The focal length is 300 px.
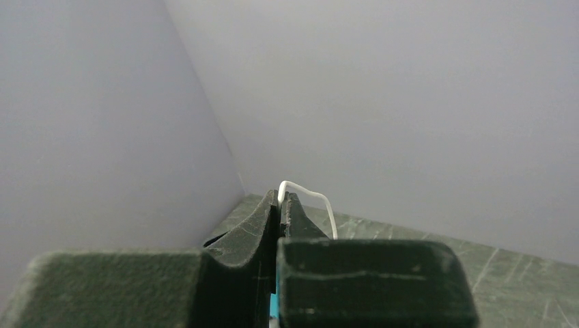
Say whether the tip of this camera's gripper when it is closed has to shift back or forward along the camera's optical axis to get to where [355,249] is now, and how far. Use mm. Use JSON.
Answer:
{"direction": "back", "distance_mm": 116}

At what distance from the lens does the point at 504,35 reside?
465mm

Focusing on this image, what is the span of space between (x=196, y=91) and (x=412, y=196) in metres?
0.692

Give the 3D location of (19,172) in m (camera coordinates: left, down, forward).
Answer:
(0.549, 0.020, 0.585)

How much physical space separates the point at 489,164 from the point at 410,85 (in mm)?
223

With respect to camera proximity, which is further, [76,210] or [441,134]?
[76,210]

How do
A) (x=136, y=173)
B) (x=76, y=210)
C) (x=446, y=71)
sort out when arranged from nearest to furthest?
(x=446, y=71) → (x=76, y=210) → (x=136, y=173)

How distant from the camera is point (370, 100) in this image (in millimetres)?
650

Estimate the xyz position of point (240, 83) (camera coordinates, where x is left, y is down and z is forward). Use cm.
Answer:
(15.3, -22.2, 83.4)

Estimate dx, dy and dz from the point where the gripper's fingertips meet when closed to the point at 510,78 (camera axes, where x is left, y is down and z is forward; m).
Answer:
(-0.366, -0.158, 0.341)

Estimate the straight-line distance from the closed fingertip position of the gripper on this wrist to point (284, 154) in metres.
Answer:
0.752

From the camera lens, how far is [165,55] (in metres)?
0.817

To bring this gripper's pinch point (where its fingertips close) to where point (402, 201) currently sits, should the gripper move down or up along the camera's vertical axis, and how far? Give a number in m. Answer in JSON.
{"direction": "down", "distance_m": 0.082}

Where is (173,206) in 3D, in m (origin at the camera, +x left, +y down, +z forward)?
(0.361, 0.131, 0.880)

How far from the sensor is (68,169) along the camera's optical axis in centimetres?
65.2

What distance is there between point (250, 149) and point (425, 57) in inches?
23.55

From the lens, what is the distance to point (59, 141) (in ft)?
2.084

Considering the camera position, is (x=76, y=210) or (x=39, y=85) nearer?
(x=39, y=85)

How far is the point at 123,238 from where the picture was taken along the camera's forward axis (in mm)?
766

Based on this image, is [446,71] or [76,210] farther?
[76,210]

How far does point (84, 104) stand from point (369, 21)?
2.112 feet

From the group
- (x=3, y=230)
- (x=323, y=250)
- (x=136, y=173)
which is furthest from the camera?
(x=136, y=173)

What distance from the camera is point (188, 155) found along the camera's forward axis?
90.8cm

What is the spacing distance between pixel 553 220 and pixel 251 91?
0.747m

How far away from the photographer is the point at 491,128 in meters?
0.547

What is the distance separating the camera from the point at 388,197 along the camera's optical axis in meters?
0.775

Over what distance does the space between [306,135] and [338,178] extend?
0.499 feet
